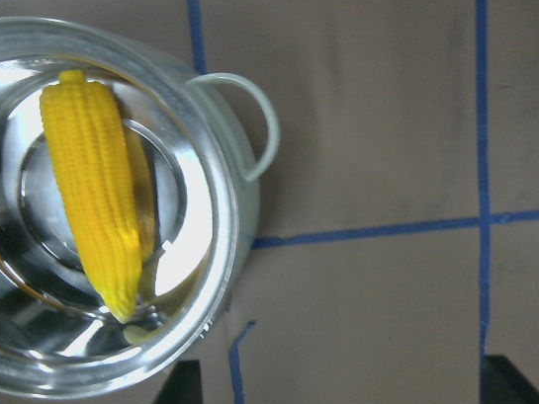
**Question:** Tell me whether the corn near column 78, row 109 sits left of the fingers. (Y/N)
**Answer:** Y

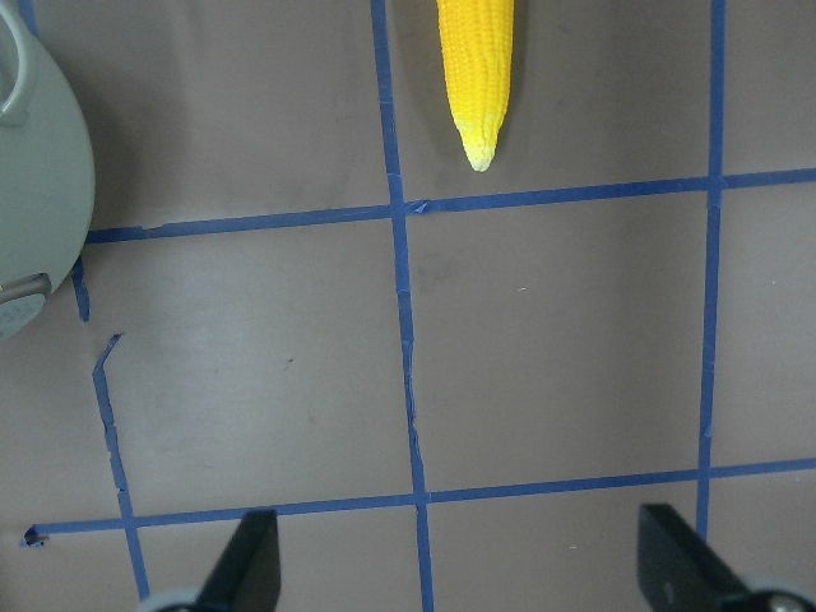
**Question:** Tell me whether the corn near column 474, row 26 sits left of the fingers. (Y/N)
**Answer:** N

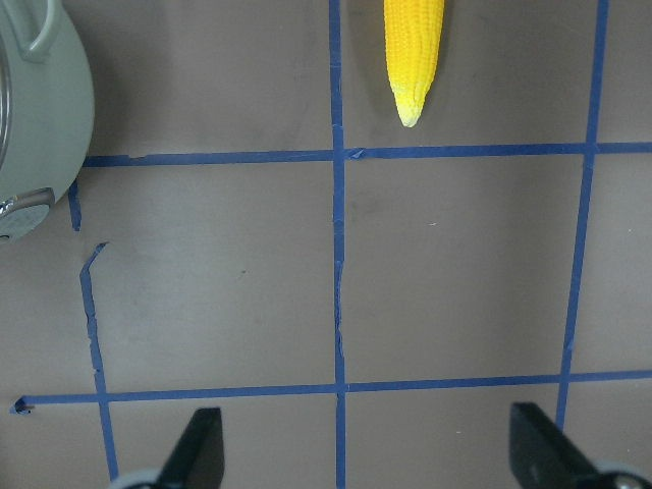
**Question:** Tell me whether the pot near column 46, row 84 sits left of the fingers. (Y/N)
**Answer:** Y

